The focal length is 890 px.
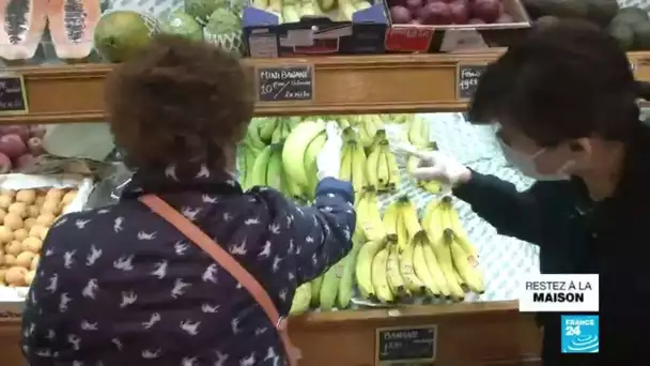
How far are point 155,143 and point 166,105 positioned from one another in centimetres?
6

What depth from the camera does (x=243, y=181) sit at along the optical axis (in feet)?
7.57

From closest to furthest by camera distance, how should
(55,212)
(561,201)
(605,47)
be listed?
(605,47)
(561,201)
(55,212)

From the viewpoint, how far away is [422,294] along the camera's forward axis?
201cm

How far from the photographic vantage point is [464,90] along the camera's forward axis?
176cm

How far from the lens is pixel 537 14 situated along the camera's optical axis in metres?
1.89

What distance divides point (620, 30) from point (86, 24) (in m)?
1.10

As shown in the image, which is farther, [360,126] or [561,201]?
[360,126]

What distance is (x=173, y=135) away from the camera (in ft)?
4.38

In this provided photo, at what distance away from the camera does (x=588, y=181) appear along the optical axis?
1596 millimetres

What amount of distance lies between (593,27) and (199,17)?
92 centimetres

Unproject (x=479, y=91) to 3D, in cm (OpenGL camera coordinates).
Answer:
(27, 16, -153)

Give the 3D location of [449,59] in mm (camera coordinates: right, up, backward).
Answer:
(246, 244, -1749)

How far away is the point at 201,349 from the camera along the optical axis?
1378 millimetres

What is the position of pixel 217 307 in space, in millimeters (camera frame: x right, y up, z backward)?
(-166, -192, -1367)

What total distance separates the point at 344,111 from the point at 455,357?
25.5 inches

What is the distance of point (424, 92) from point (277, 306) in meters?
0.57

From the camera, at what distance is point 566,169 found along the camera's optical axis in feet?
5.08

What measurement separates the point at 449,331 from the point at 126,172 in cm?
96

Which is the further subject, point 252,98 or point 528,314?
point 528,314

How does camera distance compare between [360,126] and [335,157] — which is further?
[360,126]

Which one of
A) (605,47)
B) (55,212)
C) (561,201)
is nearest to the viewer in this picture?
(605,47)

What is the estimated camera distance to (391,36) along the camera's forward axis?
1.75 meters
